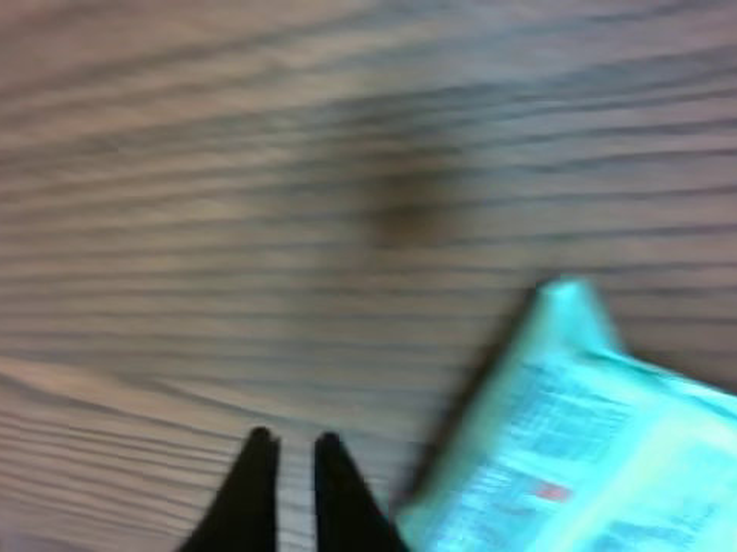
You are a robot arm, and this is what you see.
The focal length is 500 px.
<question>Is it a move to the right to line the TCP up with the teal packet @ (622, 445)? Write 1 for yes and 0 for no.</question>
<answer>1</answer>
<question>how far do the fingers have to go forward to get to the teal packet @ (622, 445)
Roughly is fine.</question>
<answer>approx. 2 centimeters</answer>
